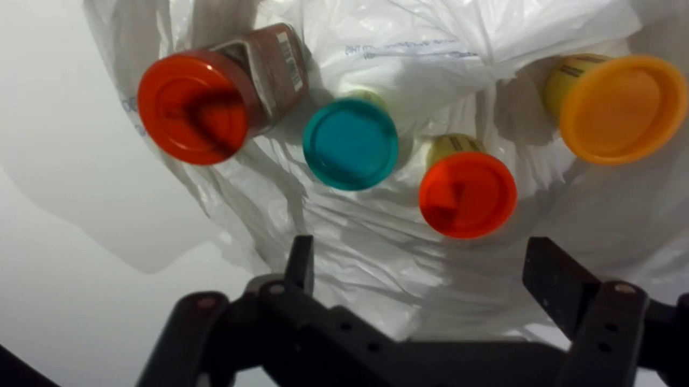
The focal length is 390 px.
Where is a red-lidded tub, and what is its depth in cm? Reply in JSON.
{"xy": [468, 194], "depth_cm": 20.3}
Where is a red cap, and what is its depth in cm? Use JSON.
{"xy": [194, 107], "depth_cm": 14.5}
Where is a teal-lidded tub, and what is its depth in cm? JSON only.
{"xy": [350, 144], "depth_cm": 20.2}
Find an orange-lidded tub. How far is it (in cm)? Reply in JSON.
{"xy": [621, 109], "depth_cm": 17.9}
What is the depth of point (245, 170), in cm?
22.4
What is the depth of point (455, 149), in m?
0.204
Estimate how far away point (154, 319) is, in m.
0.384
